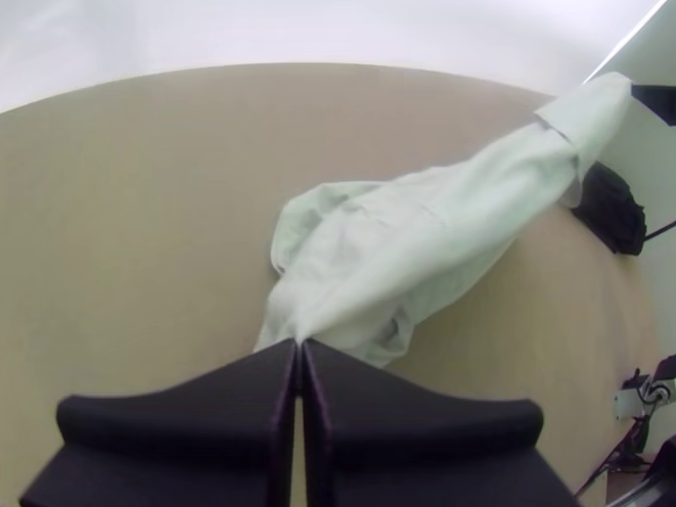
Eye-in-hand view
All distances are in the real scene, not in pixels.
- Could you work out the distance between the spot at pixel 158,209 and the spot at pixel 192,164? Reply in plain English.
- Close to 0.066 m.
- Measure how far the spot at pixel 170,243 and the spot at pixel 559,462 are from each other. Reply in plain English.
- The distance is about 0.598 m.
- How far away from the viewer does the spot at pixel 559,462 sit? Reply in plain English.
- 0.377 m, roughly.
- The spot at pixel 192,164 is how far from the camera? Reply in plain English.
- The depth is 0.359 m.
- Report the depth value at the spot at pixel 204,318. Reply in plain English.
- About 0.310 m from the camera.
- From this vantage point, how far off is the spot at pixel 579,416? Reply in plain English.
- The depth is 0.414 m.
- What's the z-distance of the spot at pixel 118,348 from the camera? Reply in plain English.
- Maybe 0.273 m.
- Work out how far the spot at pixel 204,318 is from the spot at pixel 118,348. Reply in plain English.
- 0.090 m or so.
